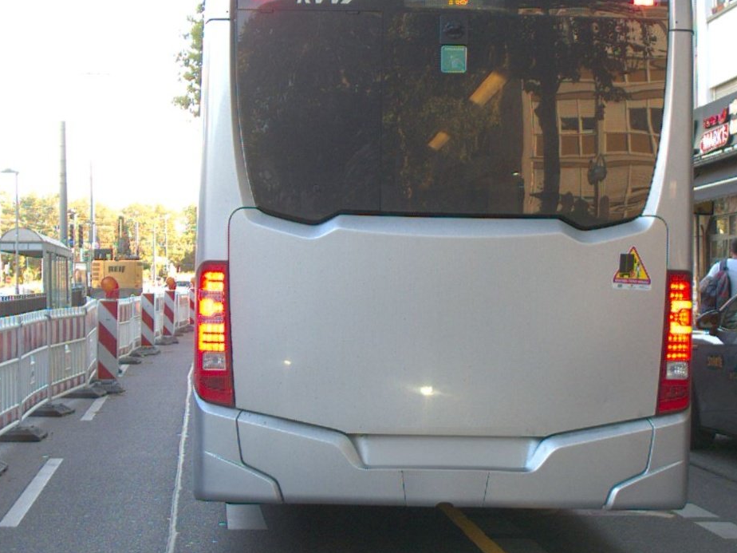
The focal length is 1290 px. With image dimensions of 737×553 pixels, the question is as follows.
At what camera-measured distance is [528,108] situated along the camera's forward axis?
633cm

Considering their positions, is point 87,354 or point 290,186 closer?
point 290,186

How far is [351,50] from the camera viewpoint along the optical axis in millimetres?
6269

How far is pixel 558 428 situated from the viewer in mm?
6299

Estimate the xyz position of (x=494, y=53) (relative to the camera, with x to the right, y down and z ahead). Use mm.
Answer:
(613, -1036, 6278)

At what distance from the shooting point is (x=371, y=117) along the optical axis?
625 cm

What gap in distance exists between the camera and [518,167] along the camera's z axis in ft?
20.7

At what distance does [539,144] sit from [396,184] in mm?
732

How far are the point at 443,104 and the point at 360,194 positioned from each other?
58 centimetres

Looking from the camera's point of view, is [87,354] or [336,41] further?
[87,354]

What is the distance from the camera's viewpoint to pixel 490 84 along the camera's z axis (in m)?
6.29

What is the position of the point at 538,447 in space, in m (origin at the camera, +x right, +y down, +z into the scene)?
(0.83, 0.80, 6.34)

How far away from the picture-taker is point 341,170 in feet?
20.6

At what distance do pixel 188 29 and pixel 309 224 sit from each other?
42125 mm

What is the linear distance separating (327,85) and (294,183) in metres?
0.48

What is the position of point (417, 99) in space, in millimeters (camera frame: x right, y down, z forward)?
(241, -829, 6329)

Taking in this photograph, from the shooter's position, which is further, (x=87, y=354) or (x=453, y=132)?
(x=87, y=354)

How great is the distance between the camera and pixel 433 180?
20.6 ft

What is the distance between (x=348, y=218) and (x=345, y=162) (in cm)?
27

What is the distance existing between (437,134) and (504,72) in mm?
433

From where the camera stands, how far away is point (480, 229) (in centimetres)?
624
